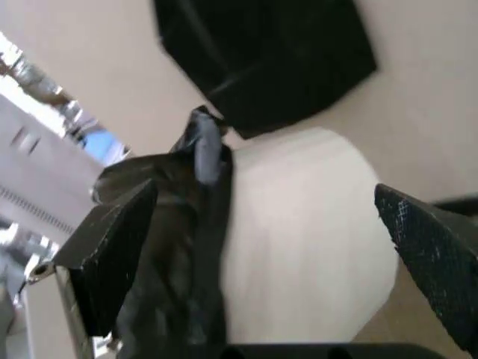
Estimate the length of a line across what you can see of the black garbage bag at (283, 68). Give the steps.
Physical size ≈ 33.5 cm
Edges: (183, 68), (375, 68)
Apparent size = 375 − 183 = 192 px
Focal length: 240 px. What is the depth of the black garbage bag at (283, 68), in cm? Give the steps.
Depth = focal length × physical size / apparent size = 240 × 33.5 / 192 = 41.9 cm
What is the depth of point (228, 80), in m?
0.457
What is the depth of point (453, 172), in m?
0.485
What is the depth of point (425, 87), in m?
0.389
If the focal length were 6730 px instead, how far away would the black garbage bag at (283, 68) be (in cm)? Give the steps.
Depth = focal length × physical size / apparent size = 6730 × 33.5 / 192 = 1174.2 cm
